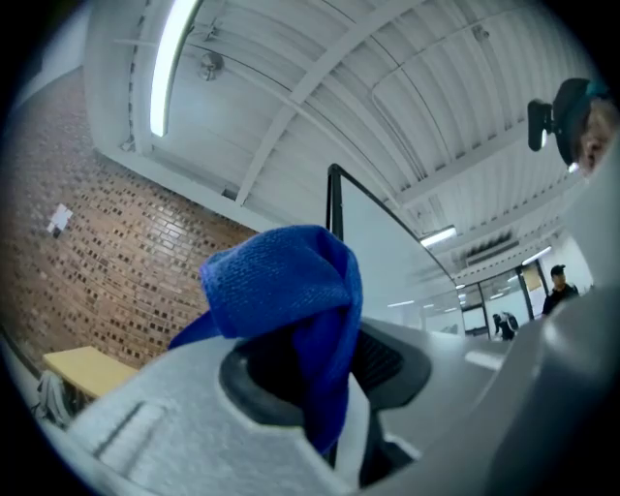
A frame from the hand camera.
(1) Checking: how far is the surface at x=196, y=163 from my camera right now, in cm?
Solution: Roughly 130.0 centimeters from the viewpoint.
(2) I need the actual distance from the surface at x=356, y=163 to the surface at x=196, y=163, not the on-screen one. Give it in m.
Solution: About 1.803 meters apart.
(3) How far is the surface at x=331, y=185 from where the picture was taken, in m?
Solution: I'd say 0.210 meters.
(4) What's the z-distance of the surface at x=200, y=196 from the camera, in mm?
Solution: Roughly 1343 millimeters.
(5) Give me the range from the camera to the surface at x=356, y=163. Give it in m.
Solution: Roughly 1.297 meters.
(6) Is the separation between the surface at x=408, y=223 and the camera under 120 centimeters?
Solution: nope
